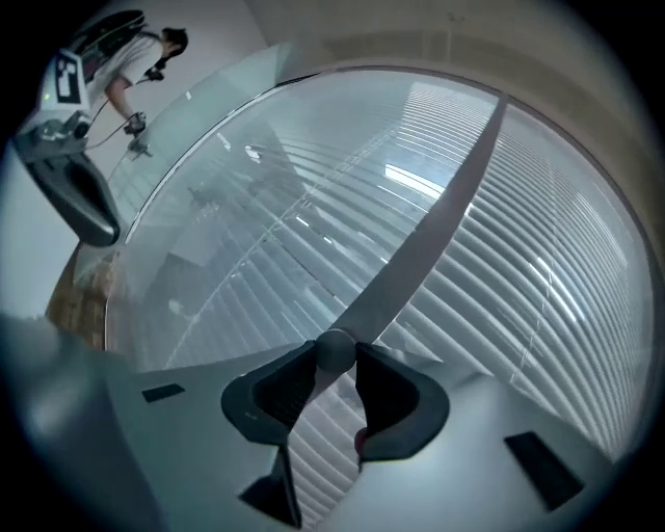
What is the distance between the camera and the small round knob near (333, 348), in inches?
approx. 4.3 inches
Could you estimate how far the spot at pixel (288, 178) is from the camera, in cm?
approx. 22.7 centimeters
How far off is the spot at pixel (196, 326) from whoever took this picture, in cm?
approx. 16.9 centimeters
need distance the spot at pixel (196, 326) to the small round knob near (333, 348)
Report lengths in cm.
approx. 20.1 centimeters
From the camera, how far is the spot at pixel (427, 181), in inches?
approx. 6.5 inches
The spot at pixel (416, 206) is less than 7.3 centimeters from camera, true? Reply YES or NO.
NO
